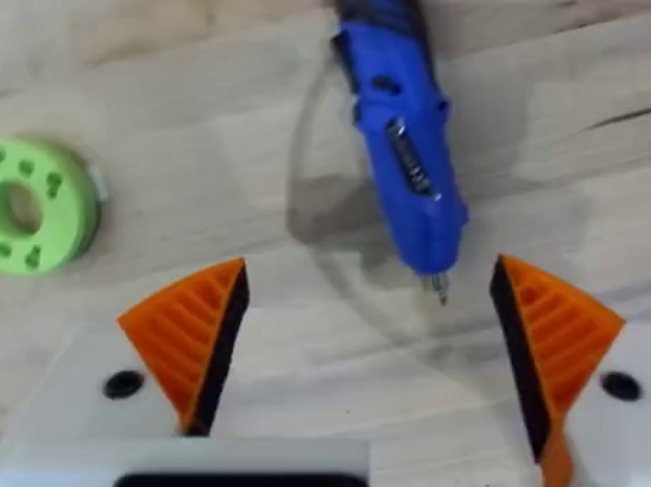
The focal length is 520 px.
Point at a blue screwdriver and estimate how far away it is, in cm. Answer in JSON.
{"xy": [383, 48], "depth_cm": 28.5}
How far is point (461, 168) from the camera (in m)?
0.34
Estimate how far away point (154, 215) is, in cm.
35.1
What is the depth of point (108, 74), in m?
0.33
